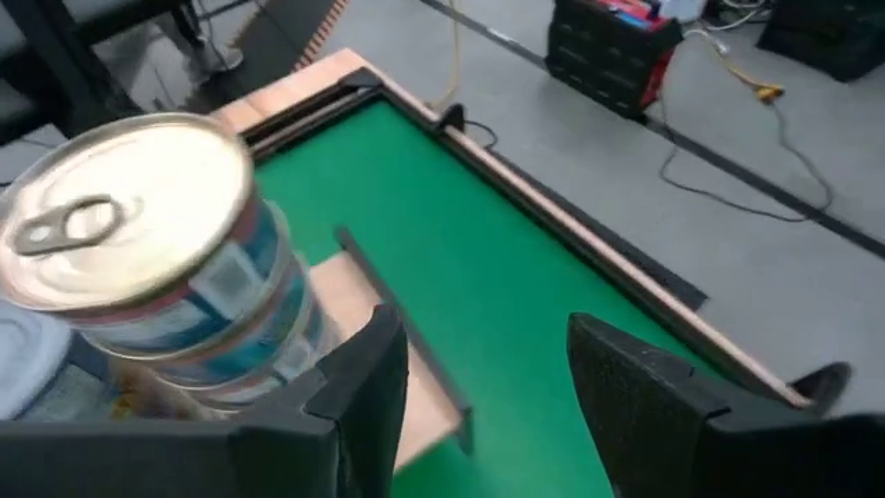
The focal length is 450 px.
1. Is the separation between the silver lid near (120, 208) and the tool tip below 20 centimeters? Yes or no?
Yes
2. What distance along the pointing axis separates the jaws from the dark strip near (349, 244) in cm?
29.3 centimeters
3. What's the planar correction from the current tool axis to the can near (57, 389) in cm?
17.5 centimeters left; 6.3 centimeters down
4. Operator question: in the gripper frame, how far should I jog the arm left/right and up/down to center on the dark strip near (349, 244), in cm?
10.3 centimeters left; 8.3 centimeters down
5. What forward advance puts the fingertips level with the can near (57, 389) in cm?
5.7 centimeters
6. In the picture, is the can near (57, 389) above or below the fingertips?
Below
